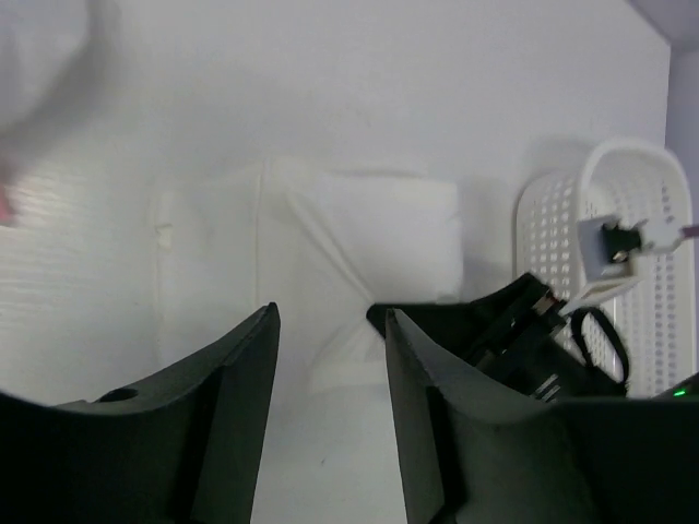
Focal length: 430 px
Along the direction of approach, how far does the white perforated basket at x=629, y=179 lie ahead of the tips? 282 millimeters
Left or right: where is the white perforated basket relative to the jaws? right
